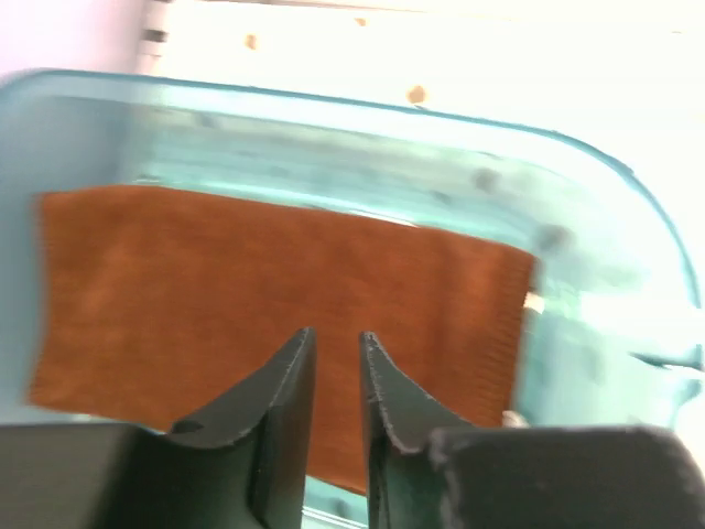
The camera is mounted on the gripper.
Given point (x=665, y=262) and point (x=296, y=84), return the one closer to the camera.
A: point (x=296, y=84)
B: point (x=665, y=262)
B
Given point (x=555, y=267) and point (x=80, y=405), return the one closer to the camera.
A: point (x=555, y=267)
B: point (x=80, y=405)
A
Checking: how far is point (x=555, y=267) from point (x=327, y=349)?
A: 0.96 metres
B: 0.26 metres
C: 0.13 metres
D: 0.50 metres
C
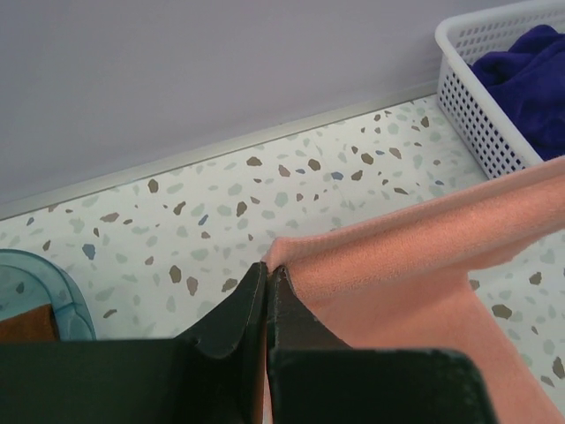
Given point (x=311, y=221) and point (x=519, y=230), return the one closer to the camera.
A: point (x=519, y=230)
B: point (x=311, y=221)
A
Given point (x=103, y=71) and point (x=552, y=95), return the one closer to the camera.
A: point (x=103, y=71)
B: point (x=552, y=95)
A
Checking: how far is point (x=311, y=221) from point (x=116, y=162)?
A: 0.08 metres
B: 0.05 metres
C: 0.14 metres
D: 0.26 metres
D
